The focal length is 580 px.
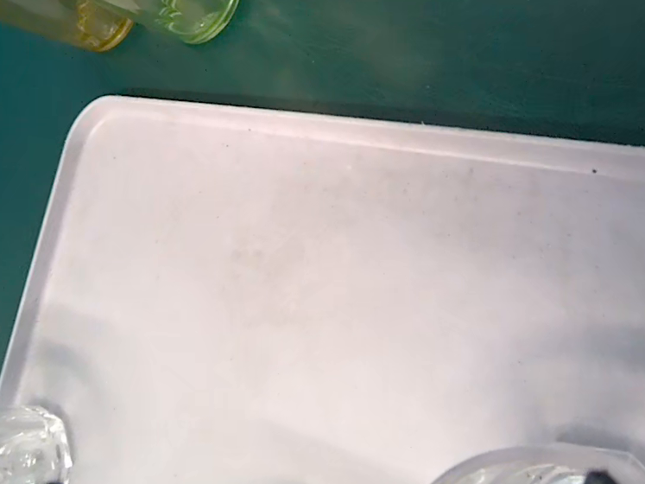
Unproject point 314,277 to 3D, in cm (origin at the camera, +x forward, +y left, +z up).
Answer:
(28.6, 0.4, -1.4)

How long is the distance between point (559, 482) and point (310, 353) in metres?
0.114

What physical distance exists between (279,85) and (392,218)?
4.02 inches

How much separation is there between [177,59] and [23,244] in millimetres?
169

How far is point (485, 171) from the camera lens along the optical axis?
0.826 feet

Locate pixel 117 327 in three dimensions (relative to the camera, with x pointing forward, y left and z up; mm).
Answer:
(347, 120, -45)

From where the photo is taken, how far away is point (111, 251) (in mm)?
359

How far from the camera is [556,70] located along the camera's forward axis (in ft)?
0.803

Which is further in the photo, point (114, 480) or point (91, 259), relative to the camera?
point (91, 259)

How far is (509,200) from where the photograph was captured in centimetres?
24.5

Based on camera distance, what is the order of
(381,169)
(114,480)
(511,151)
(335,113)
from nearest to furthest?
(511,151) < (381,169) < (335,113) < (114,480)

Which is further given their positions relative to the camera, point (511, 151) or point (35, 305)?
point (35, 305)

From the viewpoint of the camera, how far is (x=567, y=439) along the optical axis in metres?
0.225

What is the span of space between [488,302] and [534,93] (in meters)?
0.086

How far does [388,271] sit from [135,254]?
6.41 inches

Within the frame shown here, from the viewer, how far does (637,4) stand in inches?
9.16

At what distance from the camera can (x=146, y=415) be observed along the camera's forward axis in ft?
1.071

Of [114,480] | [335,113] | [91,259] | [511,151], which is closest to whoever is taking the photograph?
[511,151]

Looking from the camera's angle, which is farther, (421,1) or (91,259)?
(91,259)

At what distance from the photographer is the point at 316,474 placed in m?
0.273

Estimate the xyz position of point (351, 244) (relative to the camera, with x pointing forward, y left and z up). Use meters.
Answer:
(0.279, -0.014, 0.001)

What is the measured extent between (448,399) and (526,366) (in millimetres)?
34

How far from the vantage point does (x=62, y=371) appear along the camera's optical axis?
36.5 cm
